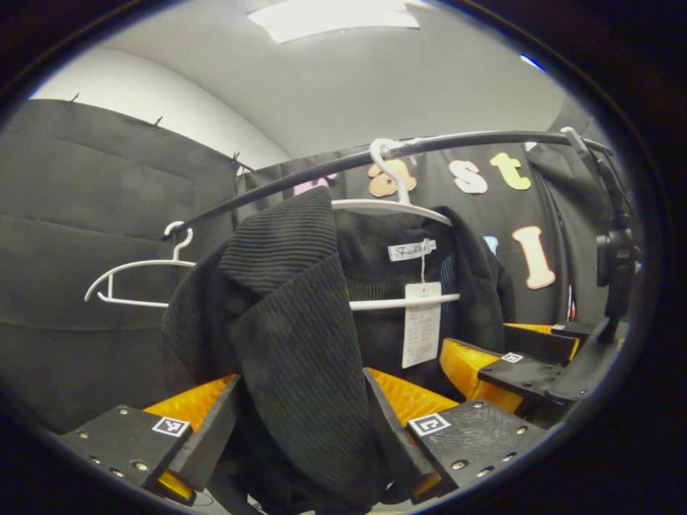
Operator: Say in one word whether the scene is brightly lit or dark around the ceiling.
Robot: Bright
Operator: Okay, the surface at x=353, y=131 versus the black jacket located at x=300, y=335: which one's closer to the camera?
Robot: the black jacket located at x=300, y=335
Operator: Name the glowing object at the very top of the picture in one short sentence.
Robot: It is a ceiling light.
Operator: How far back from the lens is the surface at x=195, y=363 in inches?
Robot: around 4.5 inches
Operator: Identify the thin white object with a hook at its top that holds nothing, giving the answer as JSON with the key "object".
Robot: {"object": "clothes hanger"}
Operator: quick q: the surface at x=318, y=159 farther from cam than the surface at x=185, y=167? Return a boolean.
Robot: true
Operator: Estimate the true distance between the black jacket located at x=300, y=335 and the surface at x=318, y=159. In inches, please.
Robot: around 52.7 inches
